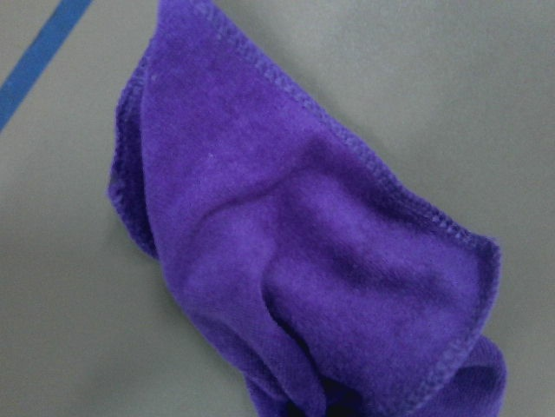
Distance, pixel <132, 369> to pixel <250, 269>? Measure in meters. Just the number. 0.072
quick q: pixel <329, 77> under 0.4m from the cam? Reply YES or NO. YES
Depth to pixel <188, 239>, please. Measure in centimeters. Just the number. 13.8
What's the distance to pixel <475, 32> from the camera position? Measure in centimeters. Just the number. 15.5
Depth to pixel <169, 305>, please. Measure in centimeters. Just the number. 16.2
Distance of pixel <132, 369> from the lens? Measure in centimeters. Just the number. 16.4
